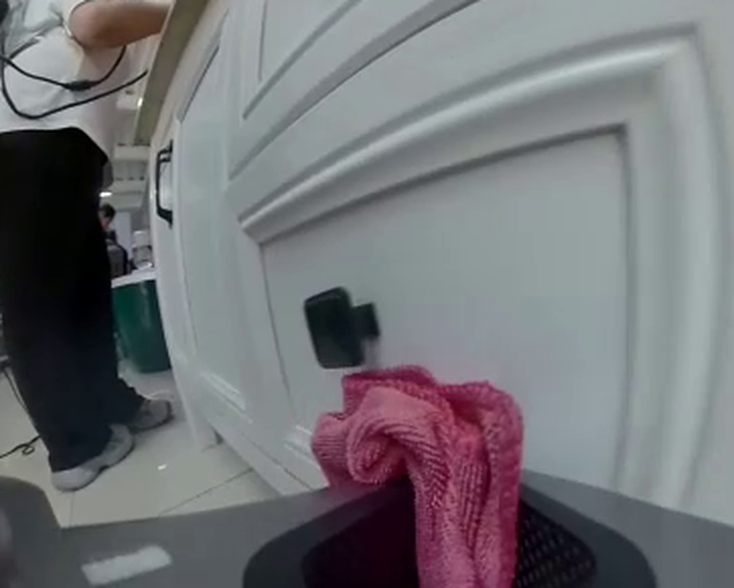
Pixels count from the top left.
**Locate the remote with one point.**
I can't see the remote here.

**Can you see the cloth?**
Yes

**how far away is the spot at pixel (471,522) from the camera in this shot
Use centimetres.**
It's 7.1cm away.

**distance camera the spot at pixel (402,562)
Use centimetres.**
Around 7.6cm.

